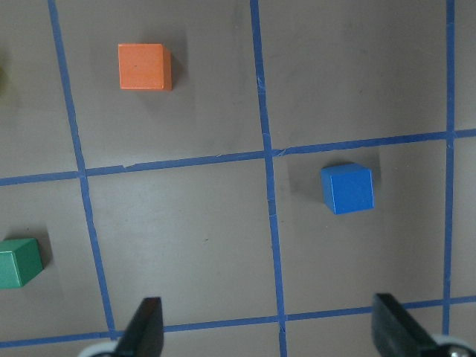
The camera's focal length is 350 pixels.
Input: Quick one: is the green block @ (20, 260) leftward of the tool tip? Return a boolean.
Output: true
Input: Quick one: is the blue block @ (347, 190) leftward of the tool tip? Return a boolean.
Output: false
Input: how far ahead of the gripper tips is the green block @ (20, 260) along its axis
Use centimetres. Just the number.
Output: 26.6
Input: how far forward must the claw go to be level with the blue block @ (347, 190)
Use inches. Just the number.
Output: 10.0
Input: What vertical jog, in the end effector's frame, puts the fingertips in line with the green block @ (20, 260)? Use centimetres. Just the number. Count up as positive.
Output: -7.6
